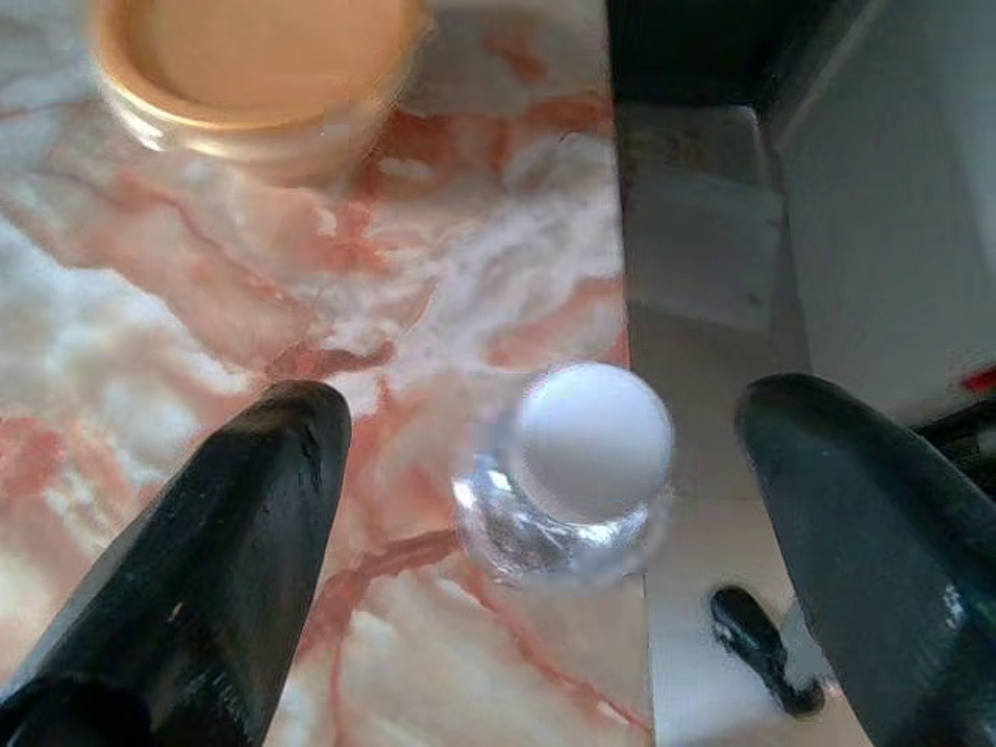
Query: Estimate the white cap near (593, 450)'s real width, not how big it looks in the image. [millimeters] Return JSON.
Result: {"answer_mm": 28}
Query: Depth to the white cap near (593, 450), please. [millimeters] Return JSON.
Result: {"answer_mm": 112}
